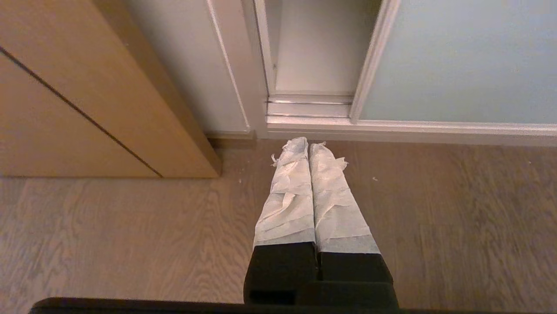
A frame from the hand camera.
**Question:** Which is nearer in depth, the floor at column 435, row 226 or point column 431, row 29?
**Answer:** point column 431, row 29

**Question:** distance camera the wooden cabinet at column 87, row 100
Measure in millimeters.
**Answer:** approximately 440 millimeters

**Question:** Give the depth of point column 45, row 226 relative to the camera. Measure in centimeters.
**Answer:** approximately 75.0 centimeters

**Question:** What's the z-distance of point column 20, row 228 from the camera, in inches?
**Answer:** approximately 29.7 inches

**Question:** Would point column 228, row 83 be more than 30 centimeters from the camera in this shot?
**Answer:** yes

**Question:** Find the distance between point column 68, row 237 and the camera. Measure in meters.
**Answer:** approximately 0.732 meters

